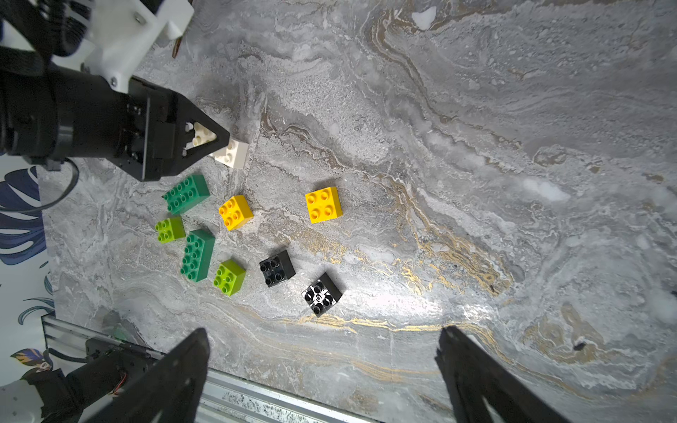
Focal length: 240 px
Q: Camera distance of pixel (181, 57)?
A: 34.4 centimetres
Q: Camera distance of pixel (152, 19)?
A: 17.6 centimetres
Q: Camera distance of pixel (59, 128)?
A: 16.2 centimetres
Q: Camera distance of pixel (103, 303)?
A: 46.4 centimetres
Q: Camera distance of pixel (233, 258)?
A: 33.4 centimetres
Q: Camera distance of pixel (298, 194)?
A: 28.9 centimetres
